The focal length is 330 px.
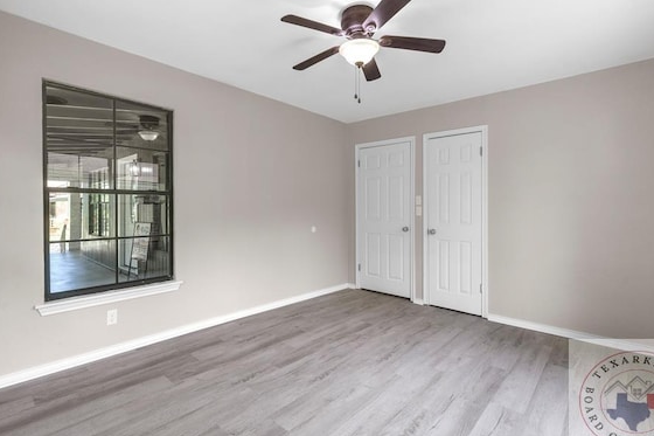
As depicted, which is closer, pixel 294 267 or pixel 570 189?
pixel 570 189

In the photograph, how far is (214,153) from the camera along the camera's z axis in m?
3.48

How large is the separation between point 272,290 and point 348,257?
59.6 inches

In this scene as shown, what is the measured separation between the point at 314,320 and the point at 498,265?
2.17 m

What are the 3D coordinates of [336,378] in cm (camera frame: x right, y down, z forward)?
(8, 121, 249)

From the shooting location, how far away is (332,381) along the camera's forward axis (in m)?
2.44

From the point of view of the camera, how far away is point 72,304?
102 inches

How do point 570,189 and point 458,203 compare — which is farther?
point 458,203

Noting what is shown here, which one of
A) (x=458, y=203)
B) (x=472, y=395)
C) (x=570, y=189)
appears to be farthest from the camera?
(x=458, y=203)

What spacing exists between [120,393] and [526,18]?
152 inches

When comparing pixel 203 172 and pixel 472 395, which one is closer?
pixel 472 395

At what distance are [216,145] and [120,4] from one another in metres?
1.49

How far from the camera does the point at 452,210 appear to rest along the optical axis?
400 cm

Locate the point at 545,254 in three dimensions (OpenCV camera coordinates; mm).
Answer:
(2292, 376, 3394)

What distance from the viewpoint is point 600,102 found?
306 centimetres

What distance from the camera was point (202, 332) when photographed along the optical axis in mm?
3337

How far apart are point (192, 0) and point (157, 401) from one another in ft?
8.74

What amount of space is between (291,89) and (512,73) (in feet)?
7.54

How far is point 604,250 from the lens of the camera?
3079mm

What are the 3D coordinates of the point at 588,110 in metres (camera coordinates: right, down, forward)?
(2.54, -1.05, 3.12)

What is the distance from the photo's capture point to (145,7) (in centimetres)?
221

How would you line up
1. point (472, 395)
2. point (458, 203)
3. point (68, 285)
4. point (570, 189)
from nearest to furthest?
point (472, 395) < point (68, 285) < point (570, 189) < point (458, 203)

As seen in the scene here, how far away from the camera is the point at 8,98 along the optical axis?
231 centimetres
